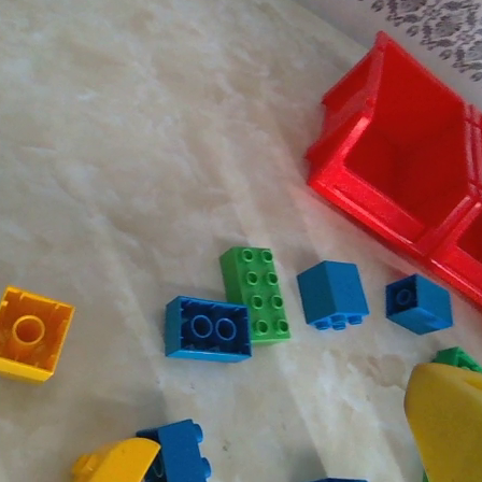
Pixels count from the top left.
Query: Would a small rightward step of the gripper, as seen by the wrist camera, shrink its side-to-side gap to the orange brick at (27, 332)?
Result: no
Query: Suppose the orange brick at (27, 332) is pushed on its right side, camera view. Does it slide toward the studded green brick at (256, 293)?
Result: no
